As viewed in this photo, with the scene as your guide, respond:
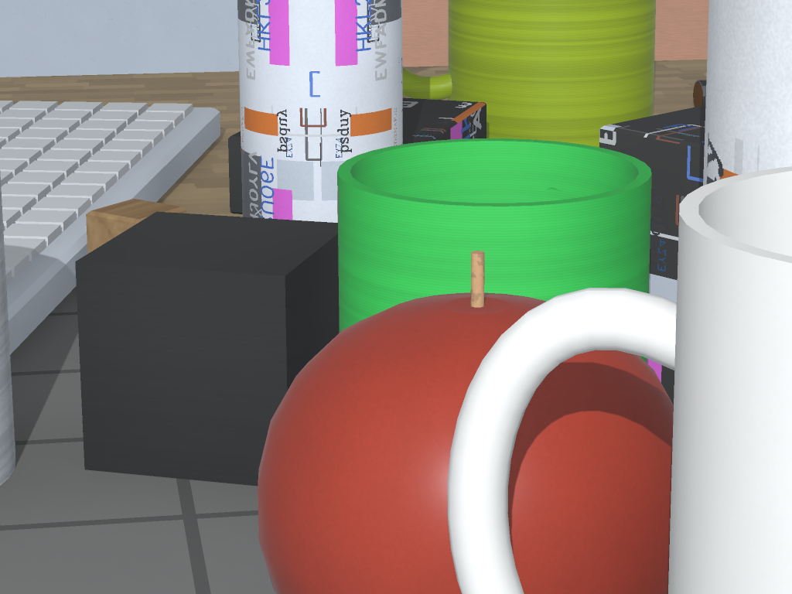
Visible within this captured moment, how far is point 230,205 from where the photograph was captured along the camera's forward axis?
822 millimetres

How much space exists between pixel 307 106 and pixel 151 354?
18.6cm

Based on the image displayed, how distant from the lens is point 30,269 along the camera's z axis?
69.0 centimetres

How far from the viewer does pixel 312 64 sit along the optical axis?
710mm

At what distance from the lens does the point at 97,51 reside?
13.437 ft

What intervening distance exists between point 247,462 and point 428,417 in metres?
0.159

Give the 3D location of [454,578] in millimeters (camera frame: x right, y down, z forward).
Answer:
(10, 49, 390)

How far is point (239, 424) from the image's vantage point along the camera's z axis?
1.786 ft

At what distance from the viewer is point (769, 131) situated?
430 millimetres

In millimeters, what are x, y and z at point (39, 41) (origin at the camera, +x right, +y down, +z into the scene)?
(-648, -464, 4105)

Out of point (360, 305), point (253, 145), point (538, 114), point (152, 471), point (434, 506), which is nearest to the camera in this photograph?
point (434, 506)

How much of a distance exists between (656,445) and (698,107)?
227 mm

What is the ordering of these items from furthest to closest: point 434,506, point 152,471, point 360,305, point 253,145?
1. point 253,145
2. point 152,471
3. point 360,305
4. point 434,506

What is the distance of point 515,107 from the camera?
89.9 cm

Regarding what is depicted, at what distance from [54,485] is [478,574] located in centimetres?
20.3

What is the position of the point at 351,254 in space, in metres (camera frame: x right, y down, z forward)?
(-0.010, -0.010, 0.511)

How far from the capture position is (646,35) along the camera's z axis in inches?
35.82

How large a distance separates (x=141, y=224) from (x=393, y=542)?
209 millimetres

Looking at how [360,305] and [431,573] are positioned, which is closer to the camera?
[431,573]

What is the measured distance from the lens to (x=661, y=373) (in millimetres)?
594

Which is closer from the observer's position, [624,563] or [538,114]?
[624,563]

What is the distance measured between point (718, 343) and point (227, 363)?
227 millimetres
